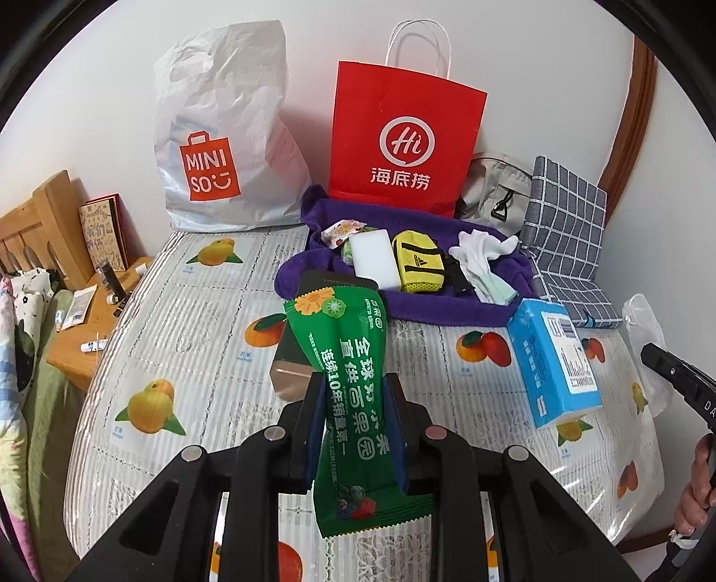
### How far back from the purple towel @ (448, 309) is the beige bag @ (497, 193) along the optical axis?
11 centimetres.

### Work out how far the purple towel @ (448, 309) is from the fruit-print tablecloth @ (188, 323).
31 centimetres.

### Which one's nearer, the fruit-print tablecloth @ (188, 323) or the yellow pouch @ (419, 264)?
The fruit-print tablecloth.

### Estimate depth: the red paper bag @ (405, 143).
36 centimetres.

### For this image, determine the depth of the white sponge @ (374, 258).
32 centimetres.

